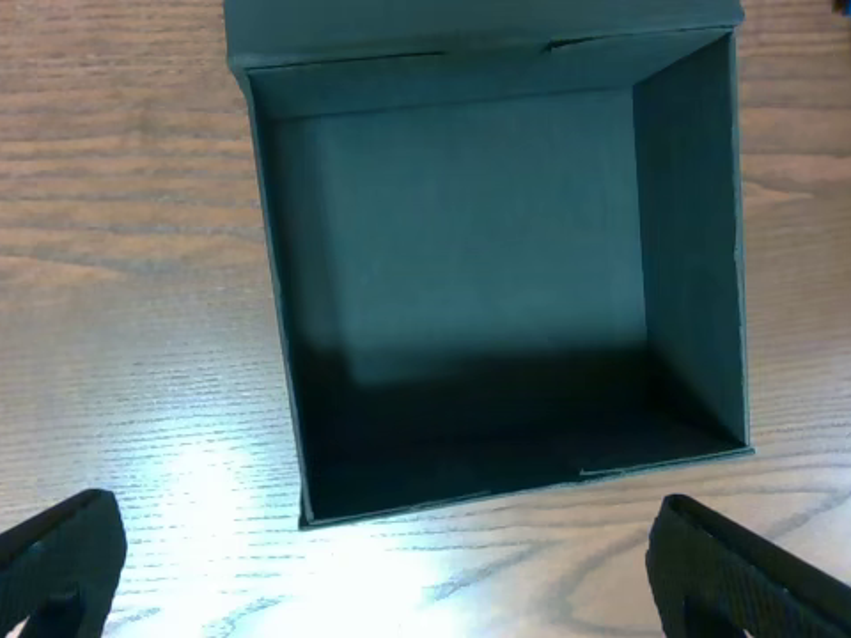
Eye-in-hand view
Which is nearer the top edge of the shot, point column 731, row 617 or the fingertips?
the fingertips

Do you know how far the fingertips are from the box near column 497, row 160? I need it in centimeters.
24.3

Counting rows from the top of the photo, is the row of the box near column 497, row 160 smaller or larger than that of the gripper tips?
smaller

